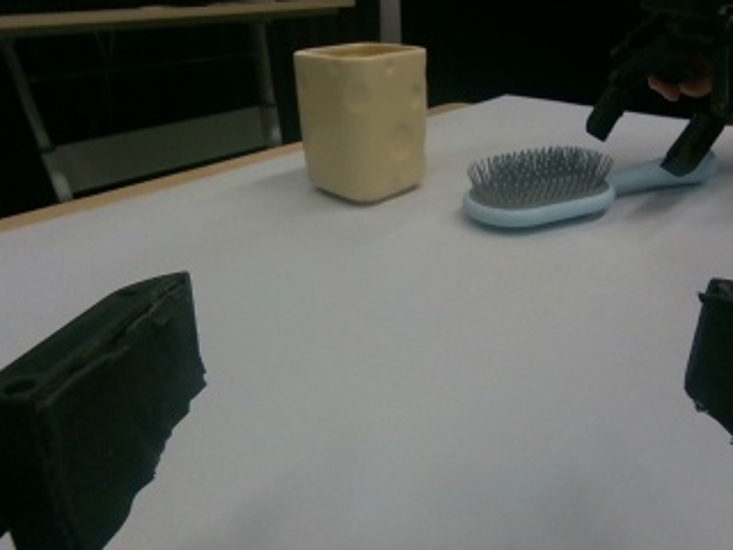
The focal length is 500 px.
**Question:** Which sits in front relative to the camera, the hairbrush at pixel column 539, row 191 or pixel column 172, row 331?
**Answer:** pixel column 172, row 331

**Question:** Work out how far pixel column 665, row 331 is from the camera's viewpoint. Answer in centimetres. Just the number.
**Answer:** 24.0

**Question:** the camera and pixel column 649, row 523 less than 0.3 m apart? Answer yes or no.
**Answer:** Yes

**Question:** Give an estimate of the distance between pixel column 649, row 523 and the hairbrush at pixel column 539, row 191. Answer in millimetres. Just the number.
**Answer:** 236

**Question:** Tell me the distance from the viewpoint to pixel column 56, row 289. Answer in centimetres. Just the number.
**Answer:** 31.5

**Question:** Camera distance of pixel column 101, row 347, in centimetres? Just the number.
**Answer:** 7.0

